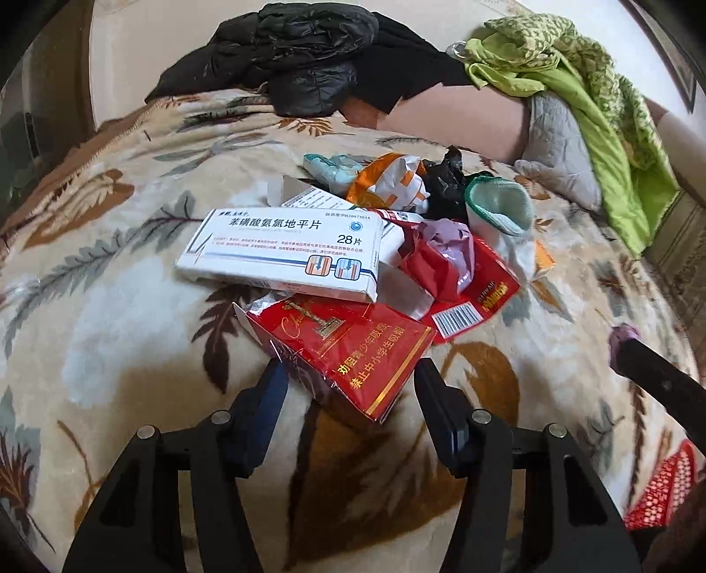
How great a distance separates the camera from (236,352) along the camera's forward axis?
0.423ft

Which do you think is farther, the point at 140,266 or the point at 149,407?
the point at 140,266

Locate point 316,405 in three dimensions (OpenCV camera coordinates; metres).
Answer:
(-0.016, 0.053, 0.119)

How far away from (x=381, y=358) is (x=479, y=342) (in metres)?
0.090

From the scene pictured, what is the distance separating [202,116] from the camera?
0.346m

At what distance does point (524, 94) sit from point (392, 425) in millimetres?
812

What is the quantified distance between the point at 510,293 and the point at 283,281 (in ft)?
0.444

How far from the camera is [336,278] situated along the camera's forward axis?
123 millimetres

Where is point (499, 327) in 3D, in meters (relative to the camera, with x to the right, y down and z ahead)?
(0.108, 0.025, 0.176)

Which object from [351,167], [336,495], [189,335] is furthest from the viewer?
[351,167]

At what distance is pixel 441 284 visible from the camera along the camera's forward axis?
0.434ft

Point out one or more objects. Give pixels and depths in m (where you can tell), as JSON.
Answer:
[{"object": "white sock", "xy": [503, 216], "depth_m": 0.163}, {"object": "white medicine box", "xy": [283, 251], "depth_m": 0.133}, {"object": "red cigarette pack", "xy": [344, 348], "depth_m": 0.113}, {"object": "leaf-patterned blanket", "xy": [110, 318]}]

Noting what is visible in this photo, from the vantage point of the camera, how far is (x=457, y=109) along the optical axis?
48.6 cm

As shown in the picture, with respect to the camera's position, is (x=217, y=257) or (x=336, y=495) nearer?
(x=336, y=495)

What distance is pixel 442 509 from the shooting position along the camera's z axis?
0.298 ft

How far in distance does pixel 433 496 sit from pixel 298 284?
0.394 ft

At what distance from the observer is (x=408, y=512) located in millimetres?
90

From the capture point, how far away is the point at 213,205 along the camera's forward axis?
19.1 cm
